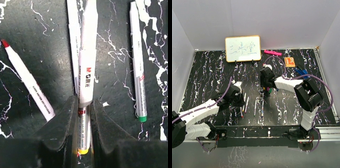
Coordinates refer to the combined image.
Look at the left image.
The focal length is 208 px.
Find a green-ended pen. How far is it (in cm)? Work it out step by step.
Pixel: (137, 66)
Edge pixels: (134, 1), (141, 122)
Span in the image = sqrt((141 - 134)^2 + (122 - 1)^2) = 121 px
Physical span ≈ 12.8 cm
Depth = focal length * physical span / span in the image = 208 * 12.8 / 121 = 22.0 cm
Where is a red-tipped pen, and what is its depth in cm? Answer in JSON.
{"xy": [27, 79], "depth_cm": 17.9}
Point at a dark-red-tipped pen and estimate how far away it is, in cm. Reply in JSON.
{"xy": [73, 34], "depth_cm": 18.3}
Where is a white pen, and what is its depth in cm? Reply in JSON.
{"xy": [88, 47], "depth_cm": 11.4}
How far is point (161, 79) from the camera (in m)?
0.237
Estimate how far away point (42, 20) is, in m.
0.177
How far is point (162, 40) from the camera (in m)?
0.224
